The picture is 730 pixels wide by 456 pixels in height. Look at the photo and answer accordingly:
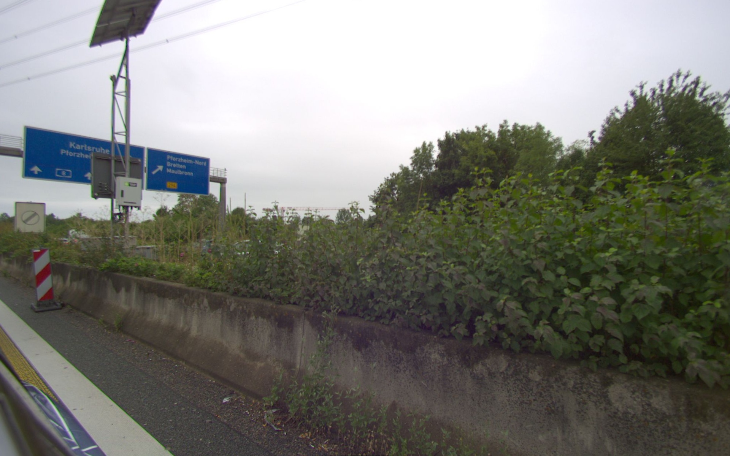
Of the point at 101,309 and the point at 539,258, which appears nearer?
the point at 539,258

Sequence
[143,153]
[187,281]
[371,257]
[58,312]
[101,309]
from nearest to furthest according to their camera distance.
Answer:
[371,257], [187,281], [101,309], [58,312], [143,153]

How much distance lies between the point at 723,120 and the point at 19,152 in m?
49.4

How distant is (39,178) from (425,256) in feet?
133

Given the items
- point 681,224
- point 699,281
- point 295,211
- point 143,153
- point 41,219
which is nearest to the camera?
point 699,281

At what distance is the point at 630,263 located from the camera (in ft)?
5.93

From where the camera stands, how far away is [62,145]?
33.4m

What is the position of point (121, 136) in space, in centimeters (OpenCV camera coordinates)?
(-615, -228, 983)

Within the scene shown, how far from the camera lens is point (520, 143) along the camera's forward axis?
34477 mm

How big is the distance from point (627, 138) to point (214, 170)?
1555 inches

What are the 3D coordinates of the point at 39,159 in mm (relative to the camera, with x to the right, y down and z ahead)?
(-27126, -5544, 32190)

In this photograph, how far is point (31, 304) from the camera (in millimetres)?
7432

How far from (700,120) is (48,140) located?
46933 millimetres

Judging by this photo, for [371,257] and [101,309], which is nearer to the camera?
[371,257]

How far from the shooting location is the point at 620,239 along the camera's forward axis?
6.49 ft

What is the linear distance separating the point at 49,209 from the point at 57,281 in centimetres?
1534

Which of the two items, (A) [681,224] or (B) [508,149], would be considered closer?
(A) [681,224]

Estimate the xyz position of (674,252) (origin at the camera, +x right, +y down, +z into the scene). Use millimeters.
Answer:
(1529, 120, 1838)

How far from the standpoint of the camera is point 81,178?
34335 mm

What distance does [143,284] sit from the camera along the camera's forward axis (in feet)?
18.1

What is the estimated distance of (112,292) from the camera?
6411 millimetres

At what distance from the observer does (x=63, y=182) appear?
33346 mm

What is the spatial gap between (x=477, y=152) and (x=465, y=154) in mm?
2355
